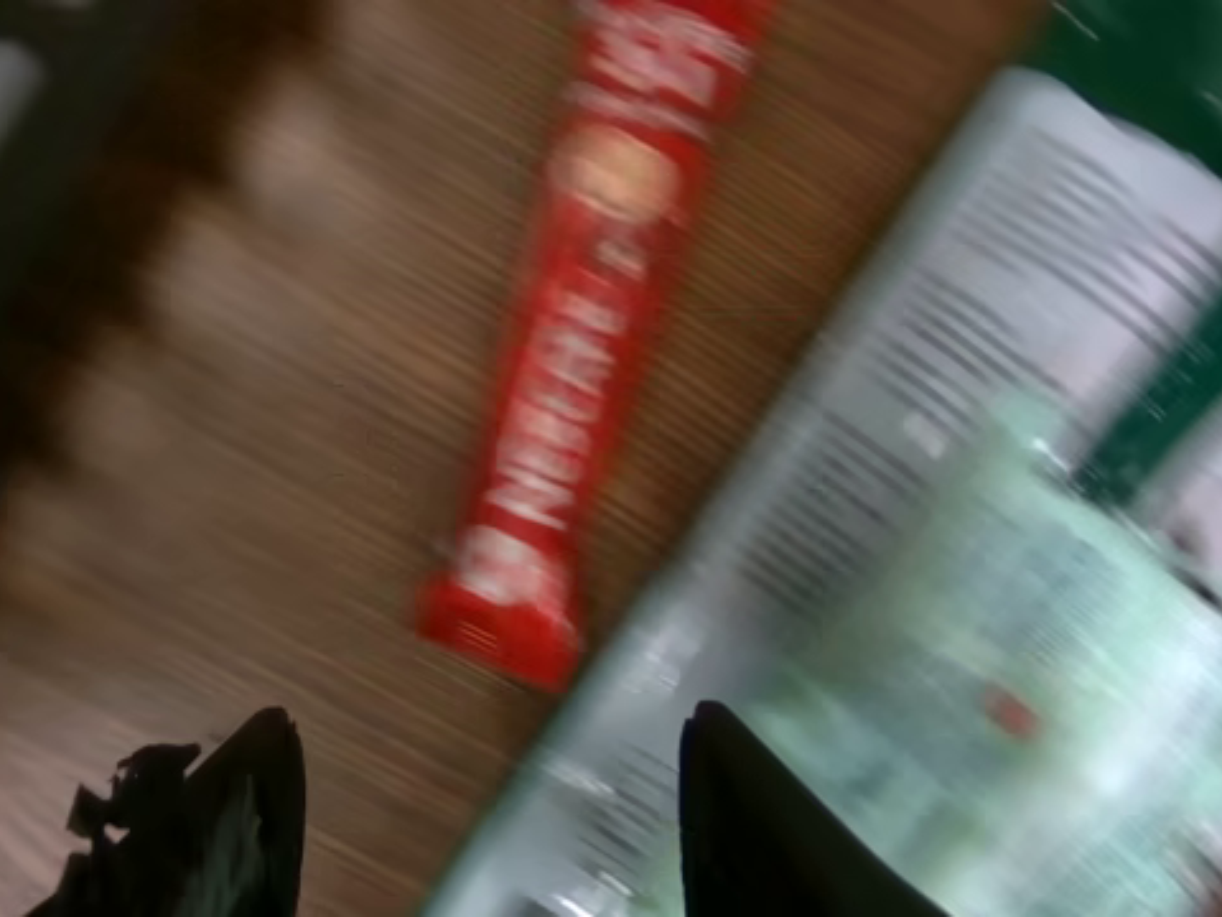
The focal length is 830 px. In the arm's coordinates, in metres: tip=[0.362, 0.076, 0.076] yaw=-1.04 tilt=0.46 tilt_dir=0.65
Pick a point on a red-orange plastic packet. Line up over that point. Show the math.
Red-orange plastic packet: pixel (668, 54)
Spot straight below the gripper: (515, 618)
Gap right in the picture ≈ 0.030 m
Gap up in the picture ≈ 0.120 m
Picture right, in the arm's axes = (cos(yaw), sin(yaw)) = (cos(-1.04), sin(-1.04)) = (0.506, -0.862)
Picture up, in the arm's axes = (-sin(yaw), cos(yaw)) = (0.862, 0.506)
Move = gap right × picture right + gap up × picture up = 0.030 × (0.506, -0.862) + 0.120 × (0.862, 0.506) = (0.119, 0.035) m
Target = tip + move = (0.362, 0.076) + (0.119, 0.035) = (0.481, 0.111) m
Distance to move = √(0.119² + 0.035²) = 0.124 m
Lined up to begin with (within 0.02 m)? 0.124 ≥ 0.02, so no
